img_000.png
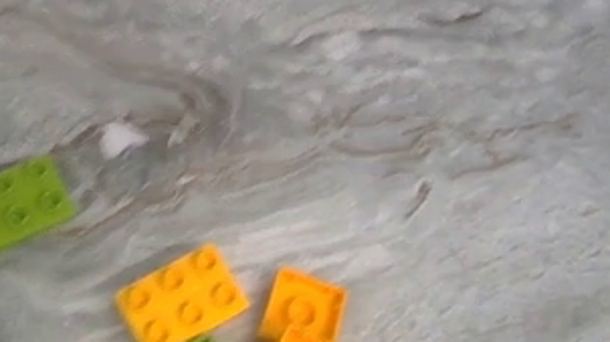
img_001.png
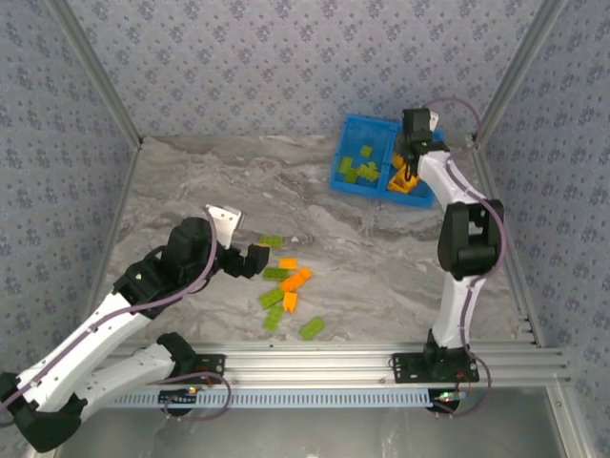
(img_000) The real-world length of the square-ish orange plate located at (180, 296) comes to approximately 5 cm.
